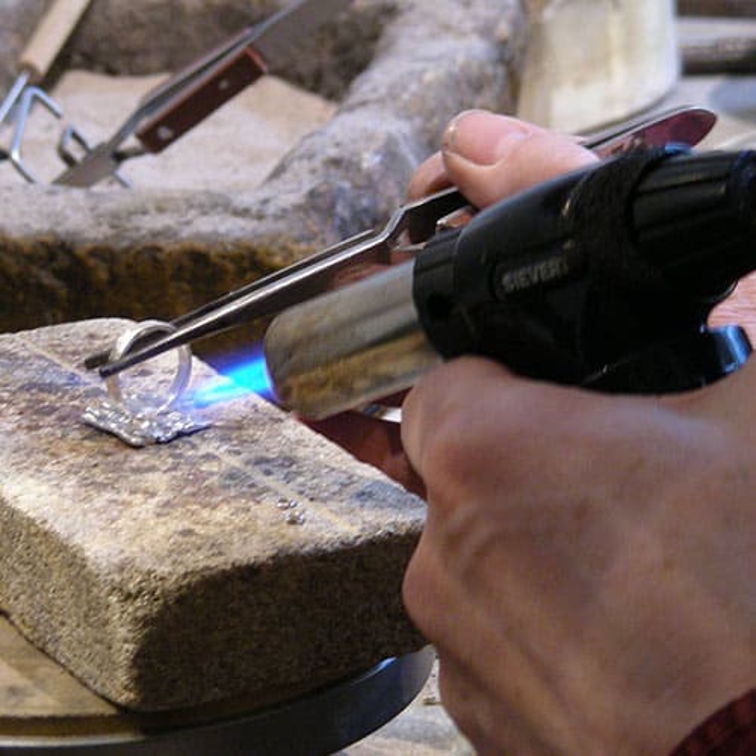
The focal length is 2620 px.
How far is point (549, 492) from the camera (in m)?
0.43
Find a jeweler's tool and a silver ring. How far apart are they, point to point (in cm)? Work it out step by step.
Jeweler's tool: pixel (375, 248), depth ≈ 56.5 cm
Silver ring: pixel (176, 383), depth ≈ 60.6 cm
Offset in the image plane ≈ 5.5 cm
Depth offset = 60.6 − 56.5 = 4.1 cm
Straight-line distance = √(offset in the image plane² + depth offset²) = √(5.5² + 4.1²) = 6.9 cm
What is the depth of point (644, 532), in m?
0.42
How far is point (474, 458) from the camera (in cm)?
43.9
